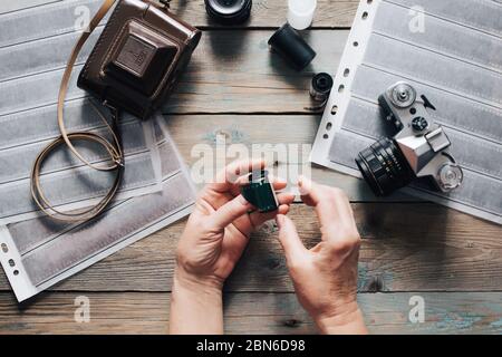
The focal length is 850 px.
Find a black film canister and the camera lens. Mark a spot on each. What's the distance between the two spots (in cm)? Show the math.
Black film canister: pixel (291, 47), depth ≈ 94.7 cm
Camera lens: pixel (384, 167), depth ≈ 91.1 cm
Gap in the image plane ≈ 16.6 cm
Depth gap = 94.7 − 91.1 = 3.6 cm
Total distance = √(gap in the image plane² + depth gap²) = √(16.6² + 3.6²) = 17.0 cm
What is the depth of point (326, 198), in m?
0.914
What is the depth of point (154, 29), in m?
0.924
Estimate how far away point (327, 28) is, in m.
0.974
